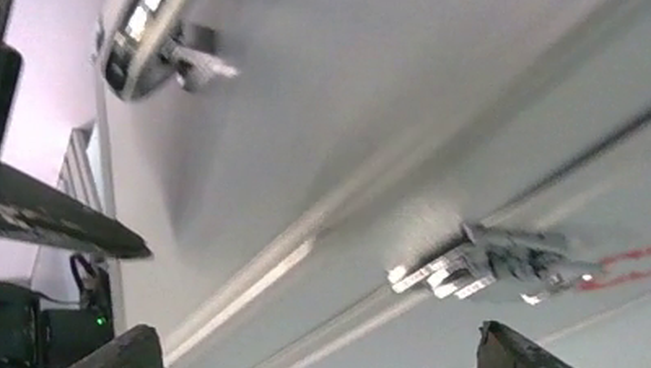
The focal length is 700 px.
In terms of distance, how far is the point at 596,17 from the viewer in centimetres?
10.2

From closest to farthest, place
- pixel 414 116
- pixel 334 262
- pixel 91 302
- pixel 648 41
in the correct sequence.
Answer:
pixel 648 41 < pixel 414 116 < pixel 334 262 < pixel 91 302

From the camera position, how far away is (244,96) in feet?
0.599

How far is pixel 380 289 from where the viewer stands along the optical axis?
0.172 meters

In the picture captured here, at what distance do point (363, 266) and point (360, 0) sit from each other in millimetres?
57

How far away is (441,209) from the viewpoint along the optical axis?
0.141 meters

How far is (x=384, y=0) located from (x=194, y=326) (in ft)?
0.334

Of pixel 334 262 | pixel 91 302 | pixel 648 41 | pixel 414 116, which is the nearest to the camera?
pixel 648 41

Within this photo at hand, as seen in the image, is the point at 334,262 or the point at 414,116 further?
the point at 334,262

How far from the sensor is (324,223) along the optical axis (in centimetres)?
14.9

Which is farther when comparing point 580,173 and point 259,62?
point 259,62

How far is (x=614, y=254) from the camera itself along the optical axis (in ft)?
0.624

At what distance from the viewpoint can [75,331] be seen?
67.7cm

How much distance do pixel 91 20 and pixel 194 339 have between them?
27.87 inches

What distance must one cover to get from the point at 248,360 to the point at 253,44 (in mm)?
90

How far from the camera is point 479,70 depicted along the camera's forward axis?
11.8 centimetres

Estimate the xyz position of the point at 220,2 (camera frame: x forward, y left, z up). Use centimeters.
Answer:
(20.1, 2.9, 5.0)

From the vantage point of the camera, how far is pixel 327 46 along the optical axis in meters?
0.155

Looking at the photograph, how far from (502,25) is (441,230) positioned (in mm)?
49

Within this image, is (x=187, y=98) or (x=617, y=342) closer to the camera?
(x=187, y=98)

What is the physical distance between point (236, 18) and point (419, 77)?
3.03 inches

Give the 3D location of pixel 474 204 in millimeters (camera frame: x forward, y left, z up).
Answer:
(141, -30, -4)

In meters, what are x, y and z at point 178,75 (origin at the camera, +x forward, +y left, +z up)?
(0.215, 0.044, 0.032)
